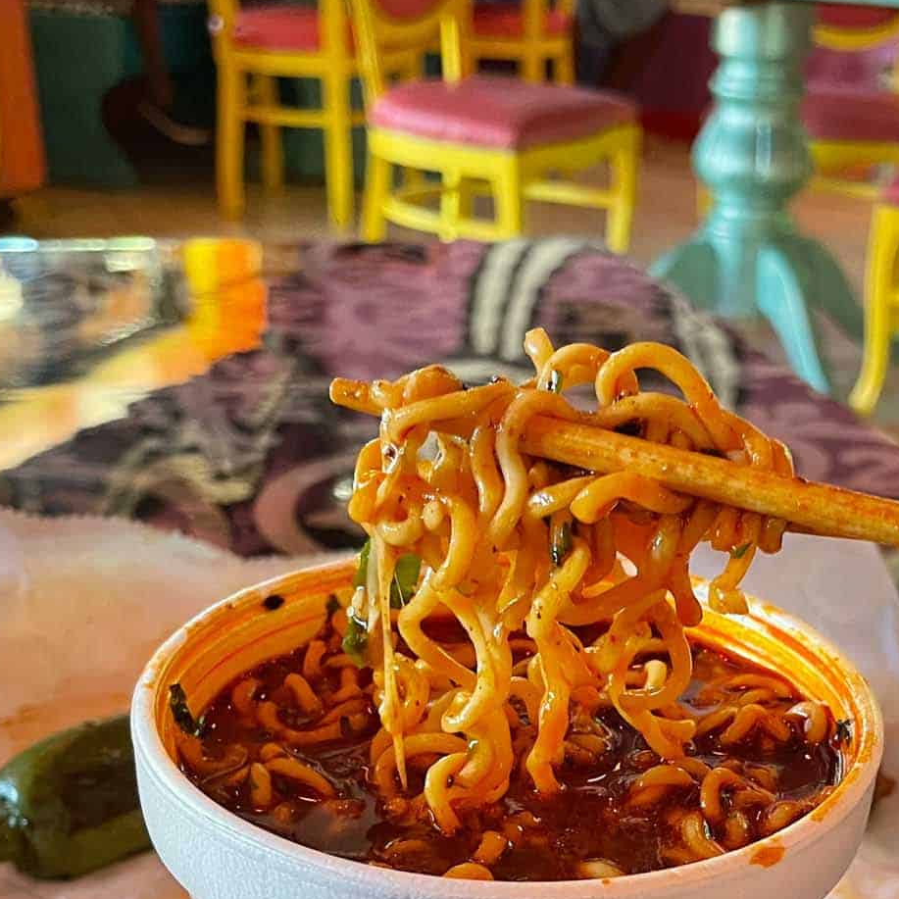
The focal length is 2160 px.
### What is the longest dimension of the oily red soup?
Approx. 100 mm

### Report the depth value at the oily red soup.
Approx. 319 mm

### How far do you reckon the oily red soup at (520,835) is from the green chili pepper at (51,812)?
Approx. 171 mm

